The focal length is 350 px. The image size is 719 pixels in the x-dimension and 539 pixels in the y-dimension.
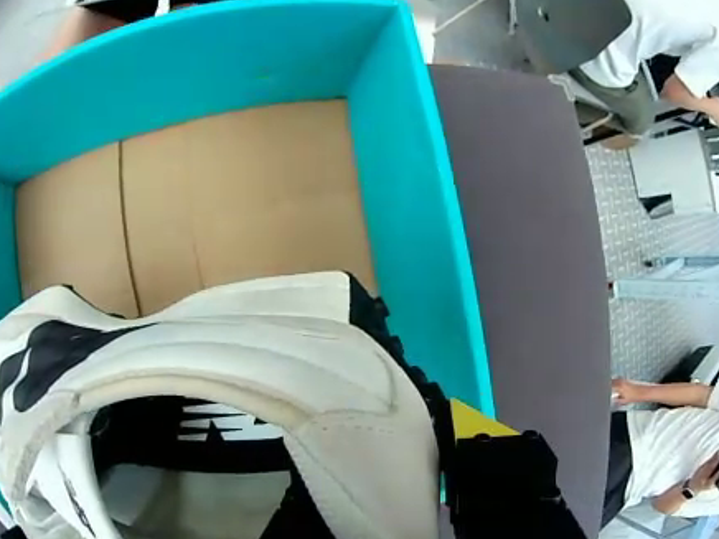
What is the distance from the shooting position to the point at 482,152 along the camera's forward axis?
1.100ft

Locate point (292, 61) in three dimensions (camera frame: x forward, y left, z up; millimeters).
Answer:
(211, 53, 144)

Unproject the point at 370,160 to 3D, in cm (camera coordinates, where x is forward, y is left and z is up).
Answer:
(25.7, -0.6, 8.3)

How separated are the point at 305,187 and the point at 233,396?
0.234 metres

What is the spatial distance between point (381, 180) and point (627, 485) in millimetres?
1121

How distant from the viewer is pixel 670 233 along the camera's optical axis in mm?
1597

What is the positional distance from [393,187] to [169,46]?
175 millimetres

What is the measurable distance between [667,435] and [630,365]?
1.058 metres

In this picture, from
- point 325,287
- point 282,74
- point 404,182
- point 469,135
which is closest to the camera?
point 325,287

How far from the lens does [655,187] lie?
136.2cm

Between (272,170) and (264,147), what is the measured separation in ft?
0.072

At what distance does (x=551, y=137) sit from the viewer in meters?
0.362

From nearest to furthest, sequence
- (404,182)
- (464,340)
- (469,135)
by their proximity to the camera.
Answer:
(464,340)
(404,182)
(469,135)

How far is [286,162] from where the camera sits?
0.911 feet

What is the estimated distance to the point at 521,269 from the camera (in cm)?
34.7

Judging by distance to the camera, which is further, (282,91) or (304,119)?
(304,119)

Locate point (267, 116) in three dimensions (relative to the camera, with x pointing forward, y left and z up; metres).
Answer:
(0.272, 0.083, 0.130)

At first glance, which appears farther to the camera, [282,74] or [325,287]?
[282,74]

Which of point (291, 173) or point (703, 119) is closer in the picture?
point (291, 173)

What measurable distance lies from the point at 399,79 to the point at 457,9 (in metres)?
1.544

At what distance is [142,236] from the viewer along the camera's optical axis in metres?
0.248

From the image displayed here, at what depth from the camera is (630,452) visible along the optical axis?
26.10 inches

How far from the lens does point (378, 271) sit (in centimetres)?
29.0
